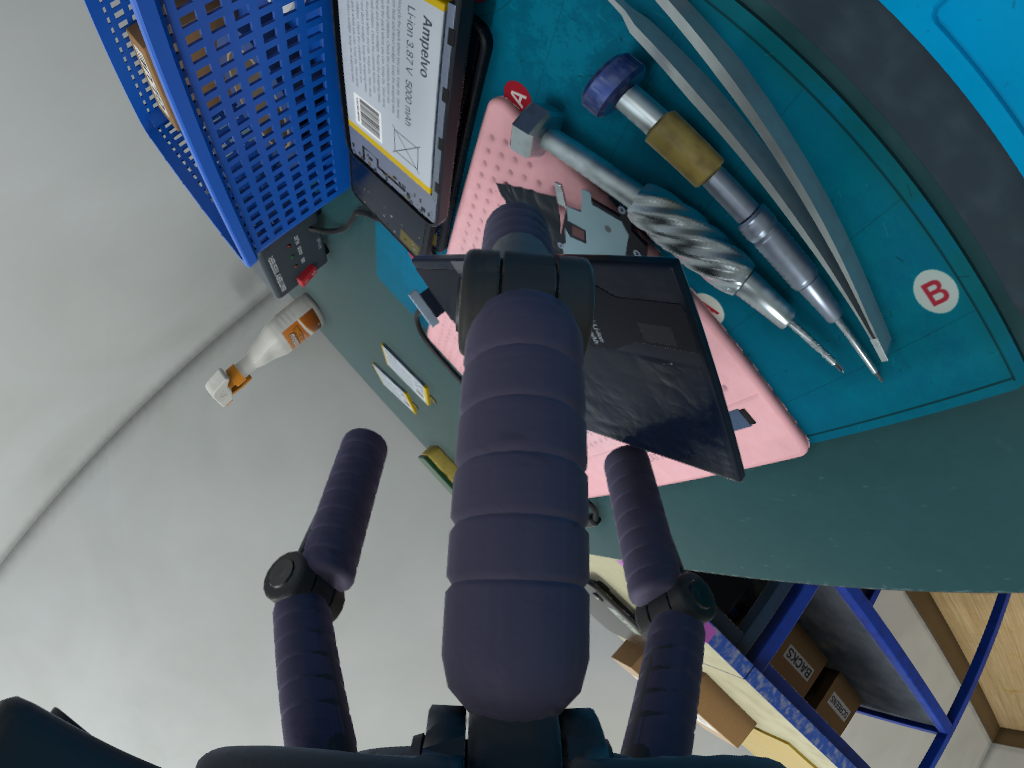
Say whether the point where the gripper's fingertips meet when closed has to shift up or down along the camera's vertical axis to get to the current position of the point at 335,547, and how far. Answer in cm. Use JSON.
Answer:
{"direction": "down", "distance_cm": 3.2}

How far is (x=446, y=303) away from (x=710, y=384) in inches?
3.41

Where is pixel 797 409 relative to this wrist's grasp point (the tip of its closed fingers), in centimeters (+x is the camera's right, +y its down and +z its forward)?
(10.5, 0.3, 3.6)

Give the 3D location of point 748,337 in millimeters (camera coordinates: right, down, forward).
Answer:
(81, -16, 163)

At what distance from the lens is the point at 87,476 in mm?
805

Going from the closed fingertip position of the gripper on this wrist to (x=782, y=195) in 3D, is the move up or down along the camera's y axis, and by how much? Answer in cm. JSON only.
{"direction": "up", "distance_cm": 5.3}

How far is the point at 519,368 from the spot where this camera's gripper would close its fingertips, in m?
0.080

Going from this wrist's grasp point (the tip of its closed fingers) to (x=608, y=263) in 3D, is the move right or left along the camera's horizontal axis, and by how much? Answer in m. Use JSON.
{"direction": "right", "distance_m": 0.021}

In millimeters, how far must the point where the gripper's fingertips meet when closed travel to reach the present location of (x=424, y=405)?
549

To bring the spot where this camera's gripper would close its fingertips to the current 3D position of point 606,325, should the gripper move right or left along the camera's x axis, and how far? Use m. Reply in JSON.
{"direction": "right", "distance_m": 0.023}

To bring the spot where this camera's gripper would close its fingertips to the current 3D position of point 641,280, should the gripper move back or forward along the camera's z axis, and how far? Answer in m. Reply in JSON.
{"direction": "back", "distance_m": 0.041}

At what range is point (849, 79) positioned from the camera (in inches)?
3.23

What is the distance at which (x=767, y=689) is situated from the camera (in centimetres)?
49.0

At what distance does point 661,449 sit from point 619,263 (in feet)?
0.202

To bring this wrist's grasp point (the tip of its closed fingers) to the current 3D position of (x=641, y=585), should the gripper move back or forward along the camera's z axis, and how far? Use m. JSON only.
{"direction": "back", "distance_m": 0.019}

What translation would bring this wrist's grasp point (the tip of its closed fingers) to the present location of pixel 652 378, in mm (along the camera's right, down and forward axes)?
(34, -8, -19)

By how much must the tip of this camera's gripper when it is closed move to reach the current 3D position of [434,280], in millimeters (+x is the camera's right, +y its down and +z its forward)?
(-20, -37, 19)

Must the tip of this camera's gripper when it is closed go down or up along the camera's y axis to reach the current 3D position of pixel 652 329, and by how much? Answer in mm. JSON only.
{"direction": "up", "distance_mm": 17}

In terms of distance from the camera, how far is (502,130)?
0.175 m

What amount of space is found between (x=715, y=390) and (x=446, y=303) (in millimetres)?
87
